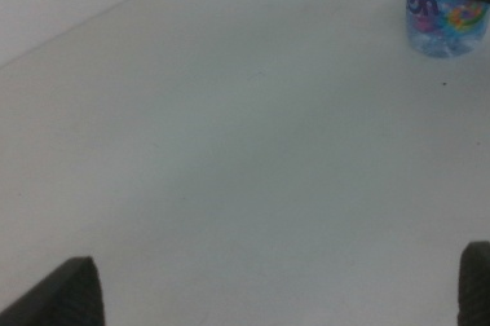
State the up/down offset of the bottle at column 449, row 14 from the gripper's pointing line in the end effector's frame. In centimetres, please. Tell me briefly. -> A correction of 0.3 cm up.
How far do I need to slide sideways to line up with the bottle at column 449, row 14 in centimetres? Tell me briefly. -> About 13.4 cm to the right.
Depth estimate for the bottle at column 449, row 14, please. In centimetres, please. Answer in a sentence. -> The camera is 44.3 cm from the bottle at column 449, row 14.
